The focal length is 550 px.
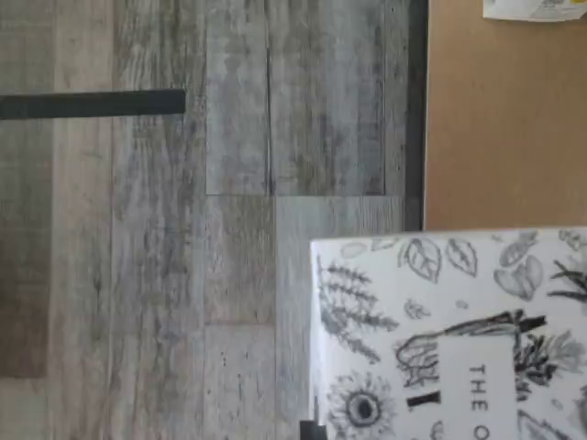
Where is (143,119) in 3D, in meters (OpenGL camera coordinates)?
(-0.119, 0.083, -0.419)

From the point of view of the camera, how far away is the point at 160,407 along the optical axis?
413 millimetres

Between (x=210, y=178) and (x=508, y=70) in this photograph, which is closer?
(x=508, y=70)

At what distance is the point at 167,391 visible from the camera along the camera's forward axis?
0.413 meters

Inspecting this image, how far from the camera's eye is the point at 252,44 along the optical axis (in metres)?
0.416

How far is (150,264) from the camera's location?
0.416 meters

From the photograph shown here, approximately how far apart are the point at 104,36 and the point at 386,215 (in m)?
0.253

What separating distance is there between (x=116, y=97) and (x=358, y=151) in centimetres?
18.7

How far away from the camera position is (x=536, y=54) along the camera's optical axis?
33.2 centimetres

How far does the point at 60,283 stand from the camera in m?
0.420

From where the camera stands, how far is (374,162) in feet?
1.346

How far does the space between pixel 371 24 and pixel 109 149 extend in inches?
8.58

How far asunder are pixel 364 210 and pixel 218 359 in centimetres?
15.5

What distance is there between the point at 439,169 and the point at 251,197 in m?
0.144

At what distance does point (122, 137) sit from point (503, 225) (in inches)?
10.97

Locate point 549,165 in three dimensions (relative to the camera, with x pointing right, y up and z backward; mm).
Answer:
(148, 38, -331)

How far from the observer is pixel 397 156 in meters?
0.410

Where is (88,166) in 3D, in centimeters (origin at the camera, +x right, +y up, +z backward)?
(-16.1, 4.8, -42.1)

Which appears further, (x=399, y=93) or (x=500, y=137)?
(x=399, y=93)

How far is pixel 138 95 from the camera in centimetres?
41.9

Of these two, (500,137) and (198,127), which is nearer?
(500,137)
